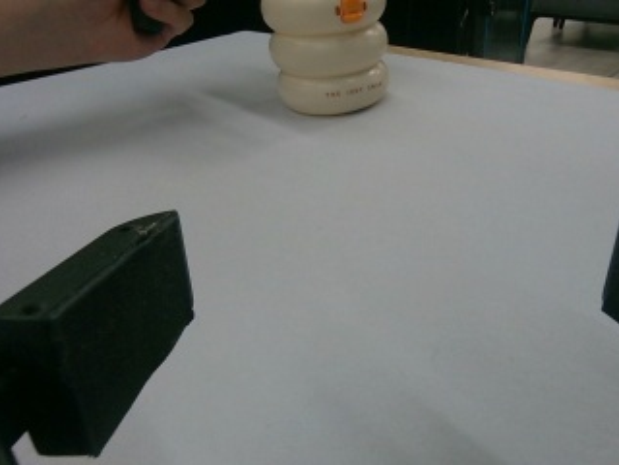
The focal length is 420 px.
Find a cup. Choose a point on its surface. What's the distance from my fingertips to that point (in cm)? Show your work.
Where the fingertips would meet: pixel (400, 256), depth ~ 11.2 cm
Cup: pixel (333, 59), depth ~ 33.3 cm
Ahead = object depth - fingertip depth = 33.3 - 11.2 = 22.1 cm
Right of the fingertips ~ -3.5 cm
Down from the fingertips ~ -14.3 cm
Straight-line distance = sqrt(ahead**2 + right**2 + down**2) = sqrt(22.1**2 + (-3.5)**2 + (-14.3)**2) = 26.6 cm
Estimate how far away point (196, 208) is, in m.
0.259
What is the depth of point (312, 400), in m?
0.148
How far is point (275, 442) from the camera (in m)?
0.137
